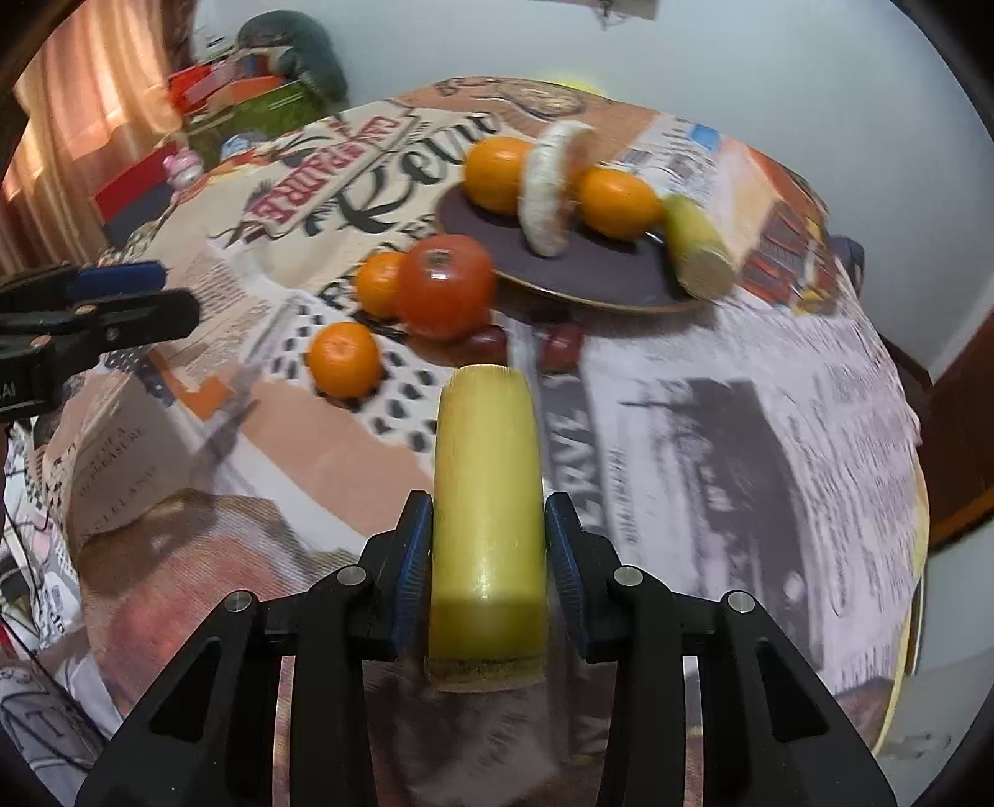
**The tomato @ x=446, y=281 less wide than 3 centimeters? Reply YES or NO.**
NO.

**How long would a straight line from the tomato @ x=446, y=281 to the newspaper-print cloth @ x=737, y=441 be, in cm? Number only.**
15.8

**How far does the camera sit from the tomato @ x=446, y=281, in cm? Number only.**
15.3

